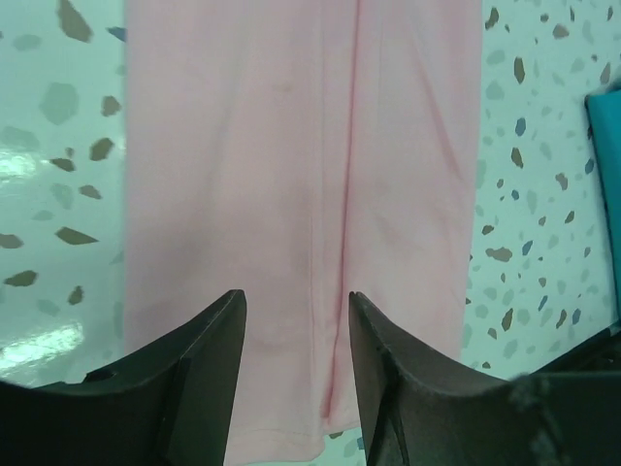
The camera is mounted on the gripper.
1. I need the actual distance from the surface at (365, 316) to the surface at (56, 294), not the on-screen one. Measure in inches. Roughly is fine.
about 7 in
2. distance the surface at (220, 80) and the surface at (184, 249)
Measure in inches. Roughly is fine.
about 4 in
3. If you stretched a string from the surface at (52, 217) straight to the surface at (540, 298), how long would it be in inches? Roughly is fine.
about 15 in
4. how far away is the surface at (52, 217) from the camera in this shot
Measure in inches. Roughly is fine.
about 7 in
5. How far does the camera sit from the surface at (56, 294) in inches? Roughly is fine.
about 8 in
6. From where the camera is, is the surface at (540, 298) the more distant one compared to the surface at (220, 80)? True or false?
true
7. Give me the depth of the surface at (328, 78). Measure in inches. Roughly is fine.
about 10 in
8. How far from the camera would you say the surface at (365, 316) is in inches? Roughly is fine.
about 4 in
